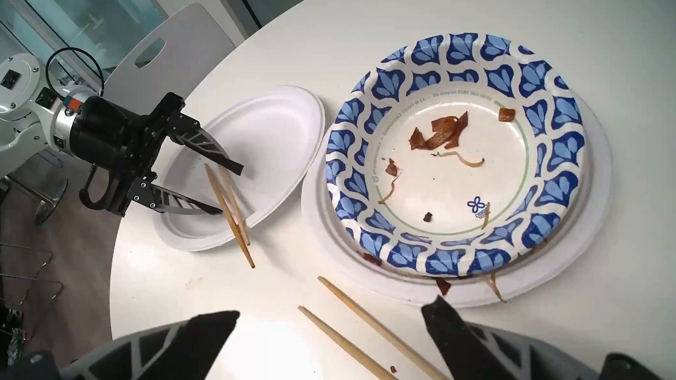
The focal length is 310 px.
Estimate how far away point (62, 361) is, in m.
1.550
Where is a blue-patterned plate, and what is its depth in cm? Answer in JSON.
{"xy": [445, 75], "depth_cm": 23.9}
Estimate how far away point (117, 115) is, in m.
0.278
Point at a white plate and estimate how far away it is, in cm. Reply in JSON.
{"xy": [270, 132], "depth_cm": 40.5}
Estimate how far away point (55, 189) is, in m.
2.896
